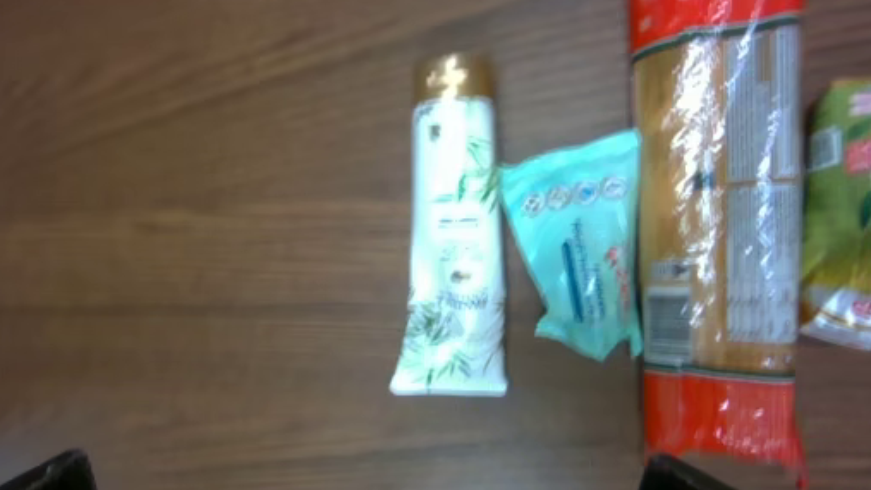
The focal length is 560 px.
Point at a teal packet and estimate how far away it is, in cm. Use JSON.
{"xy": [569, 188], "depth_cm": 32.5}
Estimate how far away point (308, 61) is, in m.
0.39
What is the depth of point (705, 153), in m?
0.29
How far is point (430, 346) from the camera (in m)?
0.35
